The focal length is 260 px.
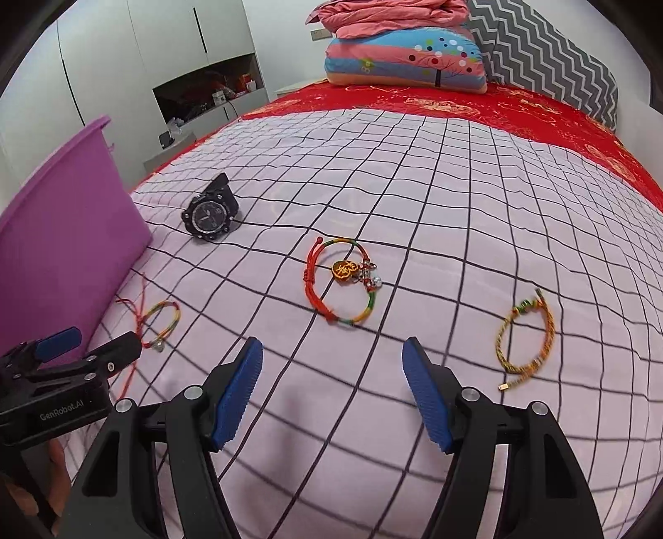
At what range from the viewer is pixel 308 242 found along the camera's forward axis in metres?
0.225

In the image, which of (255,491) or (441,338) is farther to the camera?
(441,338)

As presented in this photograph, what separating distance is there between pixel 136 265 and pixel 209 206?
5.24 inches

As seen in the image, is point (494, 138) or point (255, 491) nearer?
point (255, 491)

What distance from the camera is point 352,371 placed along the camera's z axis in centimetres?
14.6

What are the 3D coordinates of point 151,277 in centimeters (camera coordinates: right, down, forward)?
(-19.8, 0.6, 23.1)

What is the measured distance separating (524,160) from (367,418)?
43.3cm

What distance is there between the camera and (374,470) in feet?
0.334

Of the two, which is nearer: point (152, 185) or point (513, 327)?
point (513, 327)

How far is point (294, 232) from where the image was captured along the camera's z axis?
23.8 cm

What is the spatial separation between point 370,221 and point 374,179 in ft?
0.271

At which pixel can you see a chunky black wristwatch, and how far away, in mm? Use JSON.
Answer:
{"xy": [211, 215], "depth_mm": 250}

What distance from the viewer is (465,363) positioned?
0.439 feet

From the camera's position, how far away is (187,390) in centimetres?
7.0

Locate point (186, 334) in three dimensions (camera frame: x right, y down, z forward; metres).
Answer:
(-0.118, 0.052, 0.180)

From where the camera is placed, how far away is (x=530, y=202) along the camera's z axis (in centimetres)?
22.7

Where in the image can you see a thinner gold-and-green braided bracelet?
(526,340)

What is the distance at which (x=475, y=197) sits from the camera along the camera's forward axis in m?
0.242

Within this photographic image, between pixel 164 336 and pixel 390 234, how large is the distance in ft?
0.709
